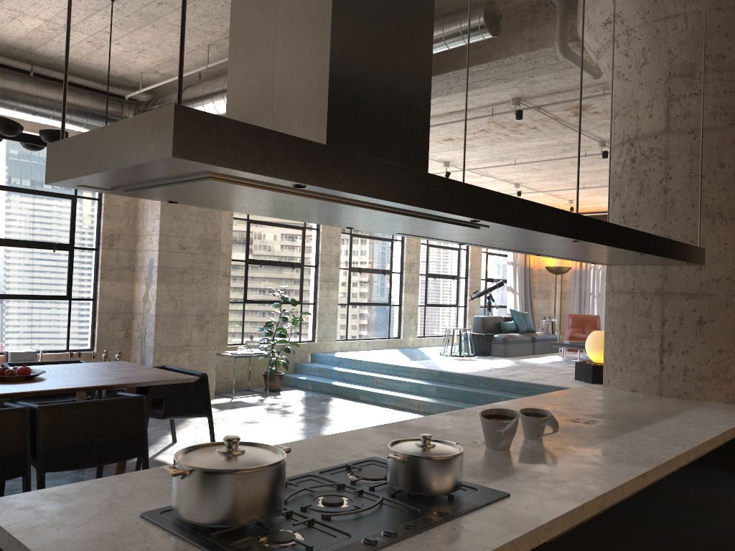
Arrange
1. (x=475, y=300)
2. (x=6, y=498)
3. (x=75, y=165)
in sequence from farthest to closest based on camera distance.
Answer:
1. (x=475, y=300)
2. (x=6, y=498)
3. (x=75, y=165)

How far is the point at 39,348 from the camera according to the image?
7457 mm

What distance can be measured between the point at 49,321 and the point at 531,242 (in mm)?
6783

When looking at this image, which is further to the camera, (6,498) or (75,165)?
(6,498)

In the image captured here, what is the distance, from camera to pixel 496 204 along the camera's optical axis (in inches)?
71.4

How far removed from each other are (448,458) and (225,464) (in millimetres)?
587

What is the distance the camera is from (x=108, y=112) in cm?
720

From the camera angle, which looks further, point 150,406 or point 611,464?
point 150,406

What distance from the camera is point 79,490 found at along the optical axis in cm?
164

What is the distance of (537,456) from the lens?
2179mm

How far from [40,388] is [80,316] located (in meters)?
3.77

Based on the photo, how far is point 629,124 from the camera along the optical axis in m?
3.98

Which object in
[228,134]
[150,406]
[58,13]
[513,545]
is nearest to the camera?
[228,134]

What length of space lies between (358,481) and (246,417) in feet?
18.9

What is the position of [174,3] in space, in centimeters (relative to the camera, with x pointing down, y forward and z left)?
(-223, 523, 158)

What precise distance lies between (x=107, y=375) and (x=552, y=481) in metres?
4.04

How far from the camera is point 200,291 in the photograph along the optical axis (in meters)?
8.30

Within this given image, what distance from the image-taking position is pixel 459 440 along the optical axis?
2369mm

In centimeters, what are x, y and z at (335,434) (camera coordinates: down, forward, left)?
(60, 239, 12)

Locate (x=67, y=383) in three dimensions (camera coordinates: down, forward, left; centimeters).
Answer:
(77, 452, 214)

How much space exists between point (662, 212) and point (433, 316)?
9.44 meters

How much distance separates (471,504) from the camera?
1.63m

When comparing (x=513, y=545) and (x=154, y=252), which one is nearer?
(x=513, y=545)
